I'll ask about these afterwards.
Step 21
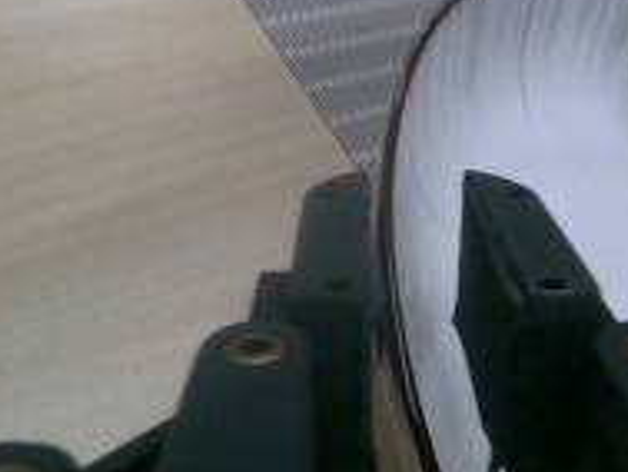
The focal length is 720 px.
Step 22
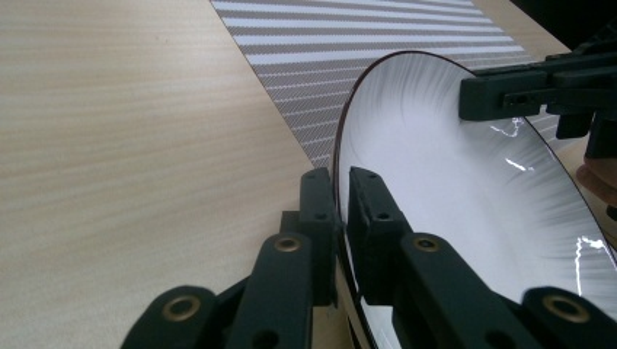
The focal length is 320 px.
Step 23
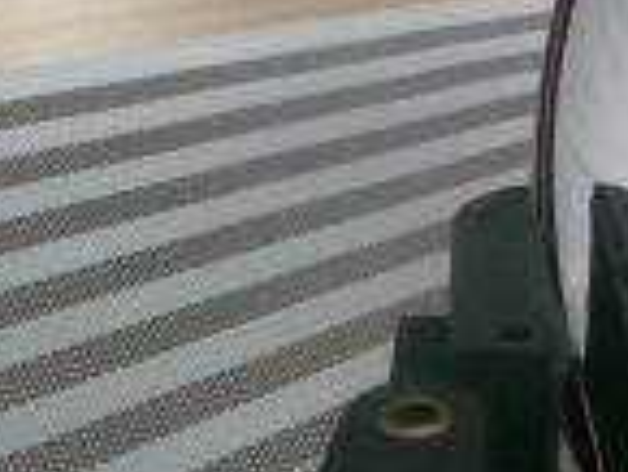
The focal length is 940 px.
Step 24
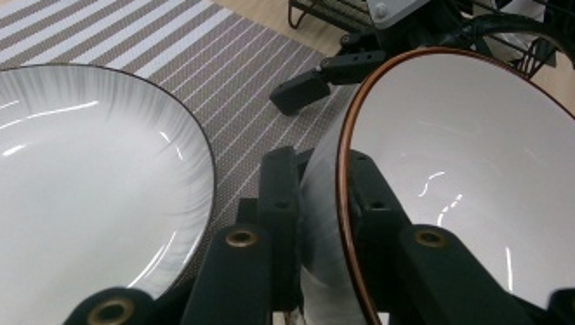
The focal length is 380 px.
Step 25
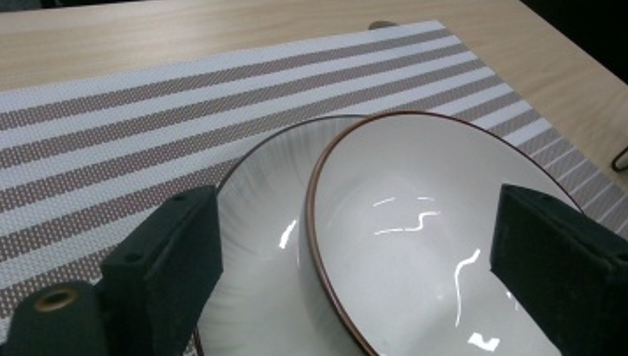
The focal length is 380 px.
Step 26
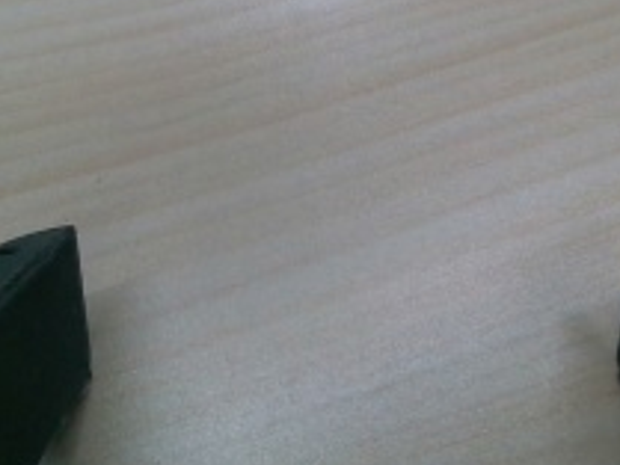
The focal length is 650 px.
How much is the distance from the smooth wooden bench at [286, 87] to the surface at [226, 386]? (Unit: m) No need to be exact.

From the smooth wooden bench at [286, 87] to the surface at [226, 386] it is 0.06 metres.

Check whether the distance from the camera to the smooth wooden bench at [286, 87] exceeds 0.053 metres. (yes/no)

Yes.

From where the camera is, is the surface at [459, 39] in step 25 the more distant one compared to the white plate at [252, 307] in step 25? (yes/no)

Yes.

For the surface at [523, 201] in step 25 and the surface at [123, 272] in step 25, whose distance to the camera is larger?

Out of the surface at [523, 201] in step 25 and the surface at [123, 272] in step 25, the one further from the camera is the surface at [523, 201] in step 25.

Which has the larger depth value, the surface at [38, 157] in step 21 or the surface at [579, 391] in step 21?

Checking the surface at [38, 157] in step 21 against the surface at [579, 391] in step 21, the farther from the camera turns out to be the surface at [38, 157] in step 21.

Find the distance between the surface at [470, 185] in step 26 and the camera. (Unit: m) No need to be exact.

The surface at [470, 185] in step 26 lies at roughly 0.12 metres from the camera.

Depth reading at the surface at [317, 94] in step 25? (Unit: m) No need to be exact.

The range from the camera to the surface at [317, 94] in step 25 is 0.26 metres.

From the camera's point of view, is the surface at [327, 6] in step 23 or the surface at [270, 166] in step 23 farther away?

Looking at the surface at [270, 166] in step 23 and the surface at [327, 6] in step 23, the one further back is the surface at [327, 6] in step 23.

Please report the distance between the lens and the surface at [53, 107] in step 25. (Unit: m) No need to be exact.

Measured from the camera, the surface at [53, 107] in step 25 is 0.20 metres away.

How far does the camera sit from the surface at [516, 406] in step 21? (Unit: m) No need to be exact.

The distance between the camera and the surface at [516, 406] in step 21 comes out to 0.08 metres.

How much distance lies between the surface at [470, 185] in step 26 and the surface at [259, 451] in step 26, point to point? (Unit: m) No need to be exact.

The segment joining the surface at [470, 185] in step 26 and the surface at [259, 451] in step 26 has a length of 0.06 metres.

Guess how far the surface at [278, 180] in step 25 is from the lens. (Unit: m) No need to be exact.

The surface at [278, 180] in step 25 appears at a camera distance of 0.19 metres.

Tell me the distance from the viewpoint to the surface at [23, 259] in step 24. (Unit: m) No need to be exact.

The surface at [23, 259] in step 24 appears at a camera distance of 0.20 metres.

